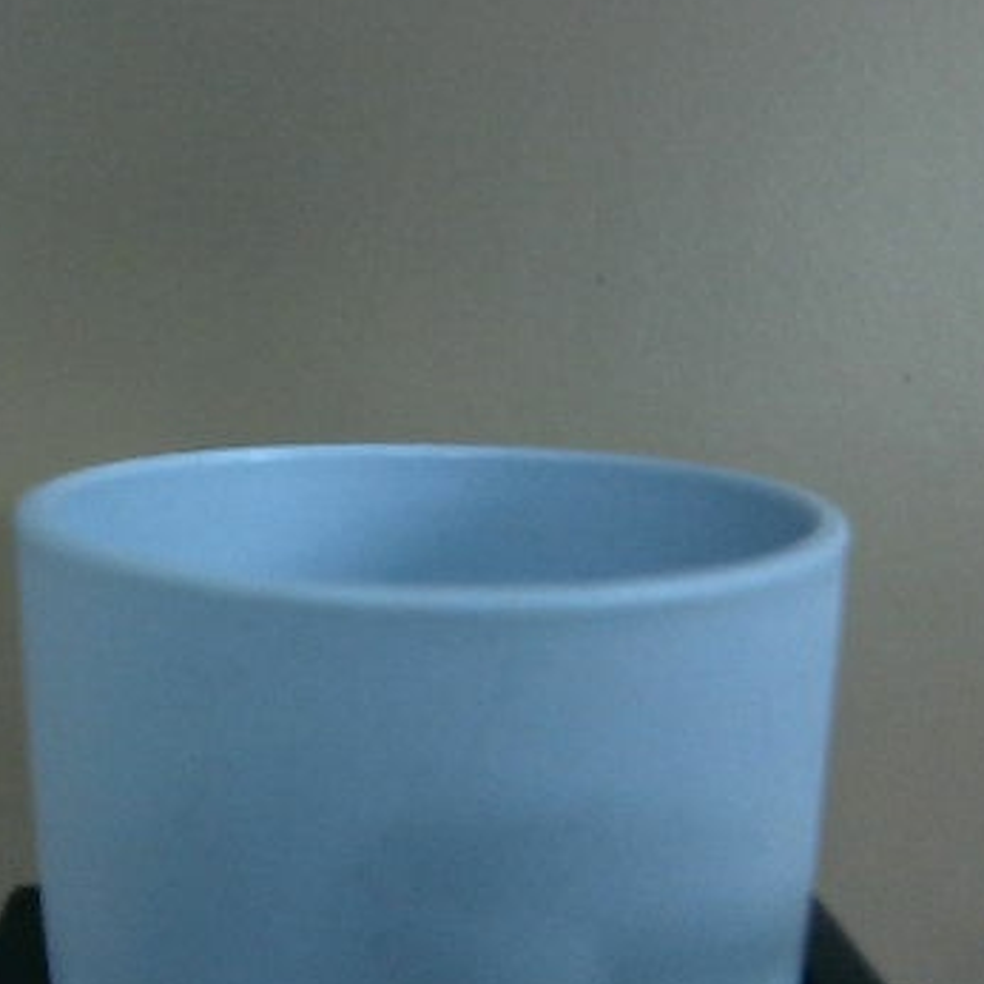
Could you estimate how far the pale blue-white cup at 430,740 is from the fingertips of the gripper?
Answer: approx. 4.2 centimeters
